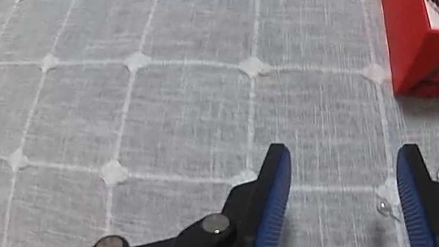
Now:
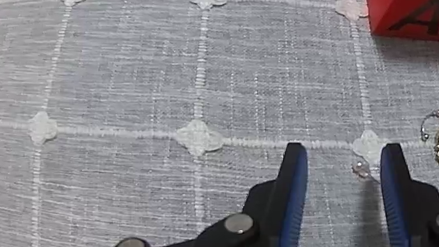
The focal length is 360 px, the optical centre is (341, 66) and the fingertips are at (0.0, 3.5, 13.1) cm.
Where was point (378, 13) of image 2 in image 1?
[399, 77]
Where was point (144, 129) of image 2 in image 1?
[204, 176]
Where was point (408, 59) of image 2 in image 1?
[426, 115]
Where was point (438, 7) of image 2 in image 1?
out of view
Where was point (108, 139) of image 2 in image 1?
[173, 184]
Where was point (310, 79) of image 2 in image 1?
[342, 135]
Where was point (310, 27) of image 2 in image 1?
[341, 91]
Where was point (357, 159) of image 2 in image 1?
[380, 201]
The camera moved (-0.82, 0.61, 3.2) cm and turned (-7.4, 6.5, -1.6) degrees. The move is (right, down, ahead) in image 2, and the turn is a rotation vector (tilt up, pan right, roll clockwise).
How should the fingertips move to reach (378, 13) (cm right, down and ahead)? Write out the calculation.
In image 1: (399, 77)
Lens distortion: small
Corrected for the turn = (399, 77) rotated by (7.4, -6.5, 1.6) degrees = (358, 32)
Parallax in x = 358 - 378 = -20 px
Pixels from centre = 358 - 341 = 17 px
Depth = (focal length * move right - pixels from centre * move ahead) / parallax = (360 * (-0.82) - 17 * 3.2) / (-20) = (-295.2 - 54.4) / (-20) = -349.6 / (-20) = 17.5 cm
Right of the camera = (x - centre x) * depth / focal length = (378 - 341) * 17.5 / 360 = 1.8 cm
Down from the camera = (y - centre y) * depth / focal length = (13 - 66) * 17.5 / 360 = -2.6 cm
From the fingertips = (right, down, depth) - fingertips = (1.8, -2.6, 17.5) - (0.0, 3.5, 13.1) = (1.8, -6.1, 4.4) cm
Between the fingers? no
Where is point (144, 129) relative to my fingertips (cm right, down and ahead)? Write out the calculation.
In image 1: (204, 176)
Lens distortion: too large to triangulate
Depth by eye ~ 12.6 cm
Right of the camera ~ -7.8 cm
Down from the camera ~ 2.5 cm
From the fingertips = (right, down, depth) - fingertips = (-7.8, 2.5, 12.6) - (0.0, 3.5, 13.1) = (-7.8, -1.0, -0.5) cm
Between the fingers? no
